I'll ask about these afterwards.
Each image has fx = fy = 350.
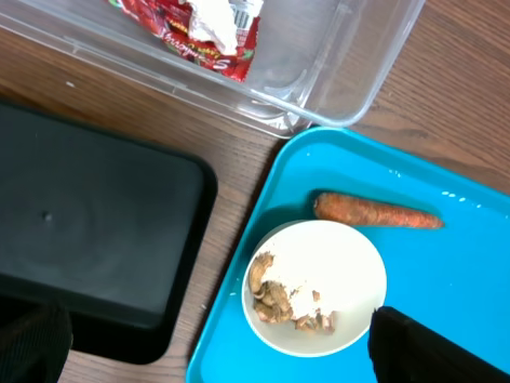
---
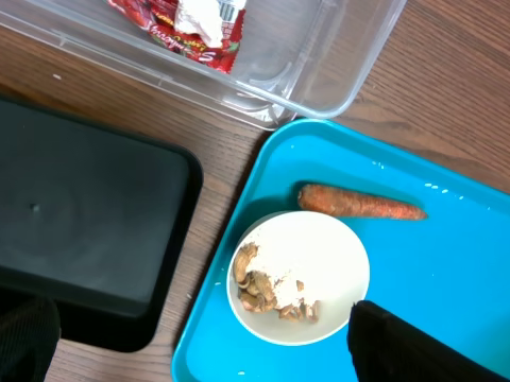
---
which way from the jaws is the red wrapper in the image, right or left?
Left.
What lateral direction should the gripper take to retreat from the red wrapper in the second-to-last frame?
Right.
